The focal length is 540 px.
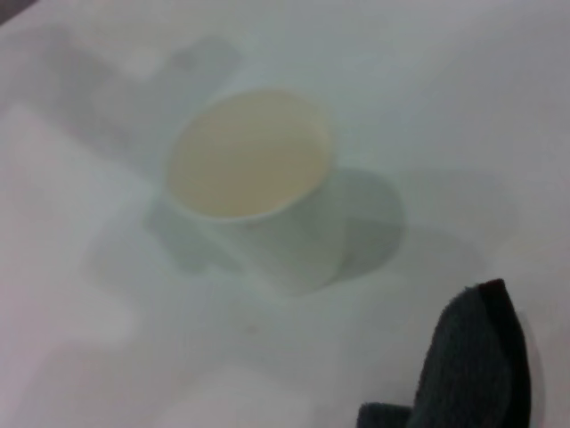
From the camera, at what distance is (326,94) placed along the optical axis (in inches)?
13.70

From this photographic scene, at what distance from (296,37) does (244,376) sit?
242 mm

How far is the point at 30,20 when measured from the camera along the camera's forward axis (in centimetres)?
49.3

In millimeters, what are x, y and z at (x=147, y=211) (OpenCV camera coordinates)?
(-88, -2, 332)

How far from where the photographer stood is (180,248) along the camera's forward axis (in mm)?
310

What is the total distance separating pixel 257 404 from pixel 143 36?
1.022ft

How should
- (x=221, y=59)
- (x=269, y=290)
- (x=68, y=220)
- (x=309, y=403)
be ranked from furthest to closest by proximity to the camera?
(x=221, y=59), (x=68, y=220), (x=269, y=290), (x=309, y=403)

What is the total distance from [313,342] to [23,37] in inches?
15.55

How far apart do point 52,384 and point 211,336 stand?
88mm

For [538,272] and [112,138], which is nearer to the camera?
[538,272]

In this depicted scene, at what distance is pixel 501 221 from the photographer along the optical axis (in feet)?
0.886

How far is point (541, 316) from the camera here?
24.0 cm

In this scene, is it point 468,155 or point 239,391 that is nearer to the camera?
point 239,391

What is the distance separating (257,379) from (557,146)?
0.638 feet

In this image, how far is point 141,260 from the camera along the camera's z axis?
0.313 meters

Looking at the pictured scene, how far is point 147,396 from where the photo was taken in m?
0.267

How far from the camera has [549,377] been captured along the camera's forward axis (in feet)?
0.741

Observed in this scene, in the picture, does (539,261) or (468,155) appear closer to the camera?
(539,261)

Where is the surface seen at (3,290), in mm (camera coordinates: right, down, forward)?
(-173, 45, 327)

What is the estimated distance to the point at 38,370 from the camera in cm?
29.1

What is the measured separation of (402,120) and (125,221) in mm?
178

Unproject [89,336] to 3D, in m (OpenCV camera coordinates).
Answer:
(-0.109, 0.066, 0.294)

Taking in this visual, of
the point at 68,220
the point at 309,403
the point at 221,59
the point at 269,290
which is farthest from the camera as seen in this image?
the point at 221,59
